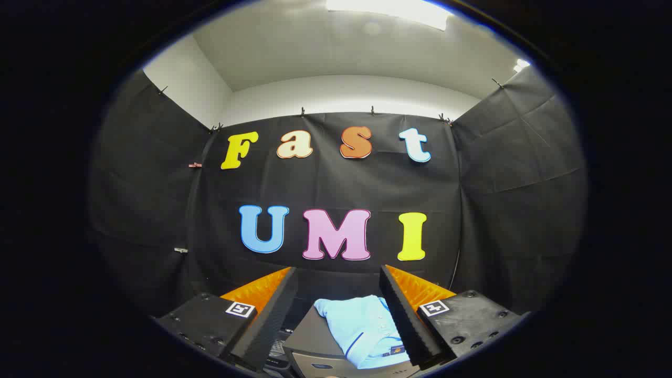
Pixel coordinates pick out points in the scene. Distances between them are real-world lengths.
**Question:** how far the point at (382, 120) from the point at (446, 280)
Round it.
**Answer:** 1.31 metres

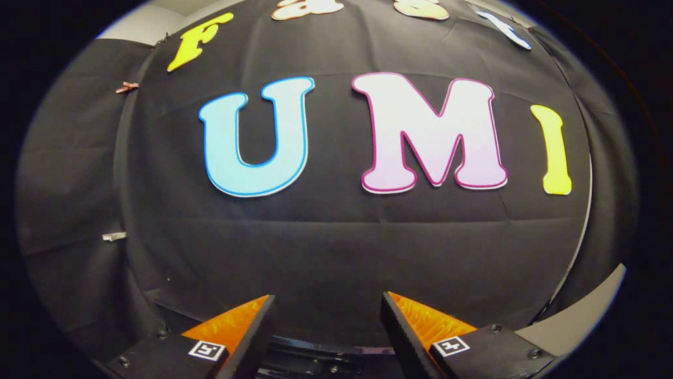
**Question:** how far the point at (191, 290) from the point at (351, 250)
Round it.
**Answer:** 0.64 metres

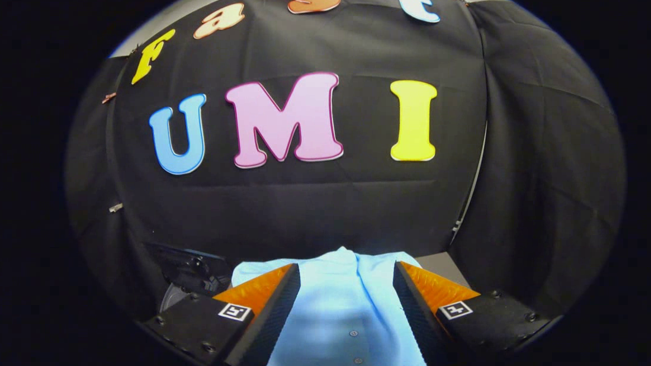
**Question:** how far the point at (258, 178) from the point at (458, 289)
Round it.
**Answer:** 0.64 metres

